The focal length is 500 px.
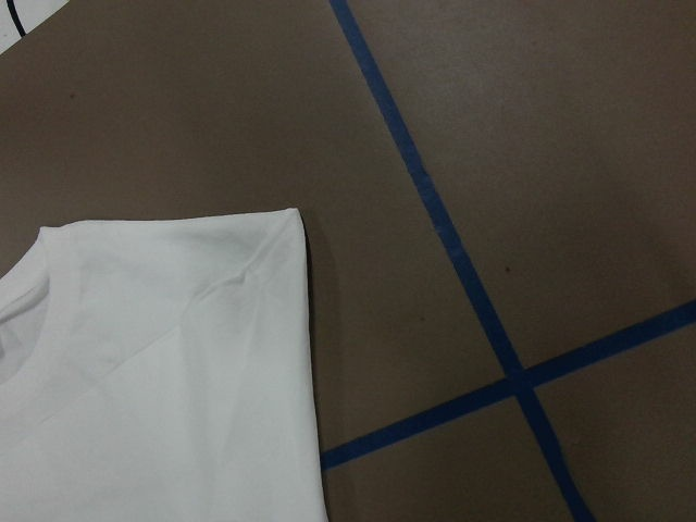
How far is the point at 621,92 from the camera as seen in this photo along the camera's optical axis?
10.65 inches

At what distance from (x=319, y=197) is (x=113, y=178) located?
167 millimetres

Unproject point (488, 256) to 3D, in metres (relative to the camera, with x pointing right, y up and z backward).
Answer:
(0.078, 0.002, -0.282)

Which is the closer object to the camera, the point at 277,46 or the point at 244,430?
the point at 244,430

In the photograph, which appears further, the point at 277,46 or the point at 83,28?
the point at 83,28

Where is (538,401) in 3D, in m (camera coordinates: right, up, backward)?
(0.100, -0.075, -0.265)

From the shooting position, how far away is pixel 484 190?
0.941 feet

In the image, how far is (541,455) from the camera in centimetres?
26.1

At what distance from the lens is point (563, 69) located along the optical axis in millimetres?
282

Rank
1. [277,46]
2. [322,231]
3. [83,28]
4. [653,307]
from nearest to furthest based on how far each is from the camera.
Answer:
[653,307] → [322,231] → [277,46] → [83,28]

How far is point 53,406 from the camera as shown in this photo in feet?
1.195

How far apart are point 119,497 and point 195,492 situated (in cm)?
6.2

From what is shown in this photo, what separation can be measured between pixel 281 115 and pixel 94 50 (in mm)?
181

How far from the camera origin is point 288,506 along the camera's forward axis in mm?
290

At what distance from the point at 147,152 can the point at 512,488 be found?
323 millimetres

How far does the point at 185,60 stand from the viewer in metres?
0.367

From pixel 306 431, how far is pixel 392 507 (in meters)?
0.064

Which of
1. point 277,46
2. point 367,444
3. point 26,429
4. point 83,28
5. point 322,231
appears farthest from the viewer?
point 83,28

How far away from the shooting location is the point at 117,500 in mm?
336

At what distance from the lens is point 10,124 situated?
41.6 centimetres

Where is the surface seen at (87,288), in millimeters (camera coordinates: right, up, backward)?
(-191, -21, -366)

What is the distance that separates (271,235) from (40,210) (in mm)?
206

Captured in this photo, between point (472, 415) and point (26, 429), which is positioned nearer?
point (472, 415)
